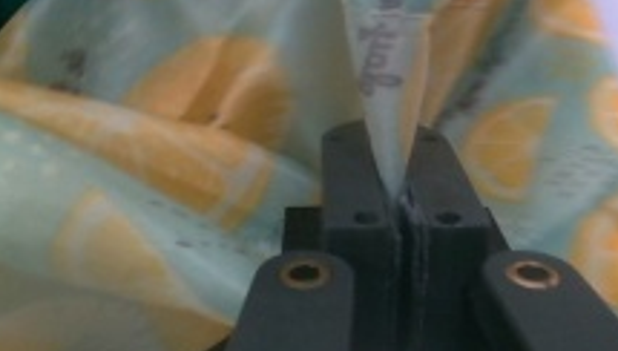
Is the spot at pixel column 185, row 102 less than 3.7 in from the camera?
No
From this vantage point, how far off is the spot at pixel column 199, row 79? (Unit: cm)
Roughly 12.5 cm
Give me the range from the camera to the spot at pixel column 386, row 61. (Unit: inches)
Roughly 3.7 in
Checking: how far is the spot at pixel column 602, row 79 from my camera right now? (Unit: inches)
Roughly 6.0 in
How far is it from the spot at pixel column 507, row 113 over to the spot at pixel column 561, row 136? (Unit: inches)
Roughly 0.7 in
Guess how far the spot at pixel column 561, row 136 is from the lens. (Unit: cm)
Roughly 14.1 cm
